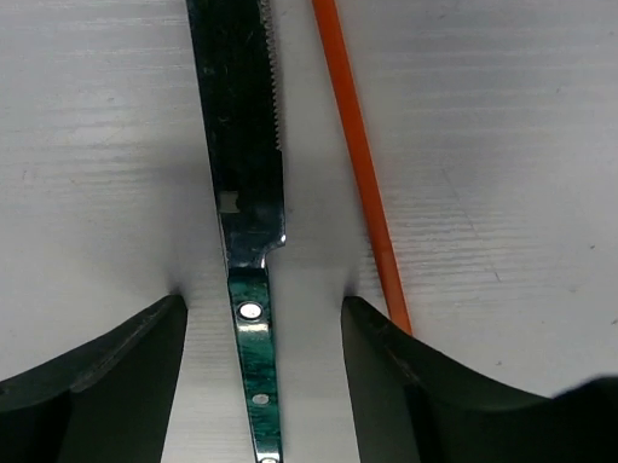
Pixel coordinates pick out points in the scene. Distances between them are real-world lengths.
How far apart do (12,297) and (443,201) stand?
0.130 meters

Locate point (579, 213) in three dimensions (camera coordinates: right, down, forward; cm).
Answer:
(7.4, -0.5, 13.3)

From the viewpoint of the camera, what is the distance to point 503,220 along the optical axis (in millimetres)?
133

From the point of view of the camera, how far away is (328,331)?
0.156 m

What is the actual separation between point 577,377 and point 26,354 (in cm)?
20.1

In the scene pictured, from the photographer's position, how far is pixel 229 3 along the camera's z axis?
9.2 centimetres

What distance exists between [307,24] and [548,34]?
2.01 inches

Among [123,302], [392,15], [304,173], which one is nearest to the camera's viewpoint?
[392,15]

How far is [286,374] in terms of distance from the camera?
0.169 meters

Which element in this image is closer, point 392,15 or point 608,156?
point 392,15

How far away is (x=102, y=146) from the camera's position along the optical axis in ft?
0.366

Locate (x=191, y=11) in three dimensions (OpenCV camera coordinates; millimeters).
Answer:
(-23, -43, 93)

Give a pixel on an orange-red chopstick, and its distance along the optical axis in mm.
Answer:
(357, 148), 115 mm

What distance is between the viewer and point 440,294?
0.149 metres

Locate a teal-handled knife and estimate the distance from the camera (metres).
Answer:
[247, 195], 0.119 metres

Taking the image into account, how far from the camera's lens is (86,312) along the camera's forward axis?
0.474 feet

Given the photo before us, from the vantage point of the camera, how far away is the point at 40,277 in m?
0.135

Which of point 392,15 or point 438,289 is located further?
point 438,289

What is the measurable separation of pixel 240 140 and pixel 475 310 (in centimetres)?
9.5
